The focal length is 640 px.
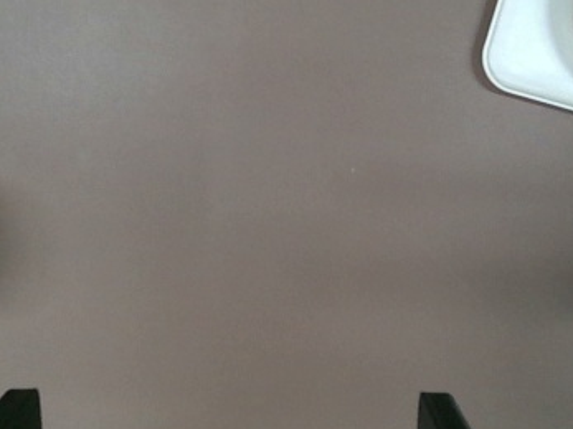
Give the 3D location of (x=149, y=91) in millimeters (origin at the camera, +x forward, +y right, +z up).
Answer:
(585, -127, 114)

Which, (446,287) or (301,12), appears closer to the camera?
(301,12)

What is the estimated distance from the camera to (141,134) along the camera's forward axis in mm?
591

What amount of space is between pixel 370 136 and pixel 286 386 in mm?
258

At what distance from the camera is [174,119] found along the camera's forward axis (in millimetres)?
590

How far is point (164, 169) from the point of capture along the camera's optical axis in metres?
0.597

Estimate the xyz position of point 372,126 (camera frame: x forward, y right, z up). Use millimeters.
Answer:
(596, 80, 83)

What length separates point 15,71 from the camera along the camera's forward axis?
578mm

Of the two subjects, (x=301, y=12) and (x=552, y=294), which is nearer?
(x=301, y=12)

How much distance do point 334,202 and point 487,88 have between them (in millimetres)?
177

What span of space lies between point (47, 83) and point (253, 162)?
205 millimetres

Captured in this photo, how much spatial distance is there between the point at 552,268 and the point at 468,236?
0.088 metres

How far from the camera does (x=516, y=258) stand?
621 mm

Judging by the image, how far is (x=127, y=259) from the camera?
61.1 cm

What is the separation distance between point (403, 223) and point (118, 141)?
0.919 ft

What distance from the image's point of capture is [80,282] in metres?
0.613

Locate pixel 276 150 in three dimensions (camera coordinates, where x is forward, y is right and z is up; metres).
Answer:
(0.598, -0.010, 0.060)

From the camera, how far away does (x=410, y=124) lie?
1.958ft

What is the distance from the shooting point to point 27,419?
5.69 inches

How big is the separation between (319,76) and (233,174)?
0.120 metres

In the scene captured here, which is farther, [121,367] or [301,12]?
[121,367]
